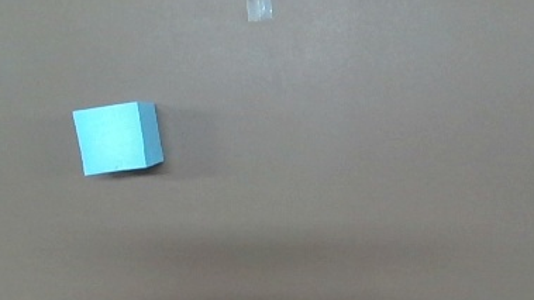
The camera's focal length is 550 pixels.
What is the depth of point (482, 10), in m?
0.516
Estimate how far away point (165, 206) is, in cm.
56.0
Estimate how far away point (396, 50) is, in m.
0.525
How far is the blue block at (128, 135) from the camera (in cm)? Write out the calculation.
Real span: about 7.4 cm
Edges: (79, 144), (158, 131)
Span in pixels = sqrt((158 - 79)^2 + (144 - 131)^2) = 80 px
Distance from the camera = focal length * real span / span in pixels = 550 * 7.4 / 80 = 50.9 cm
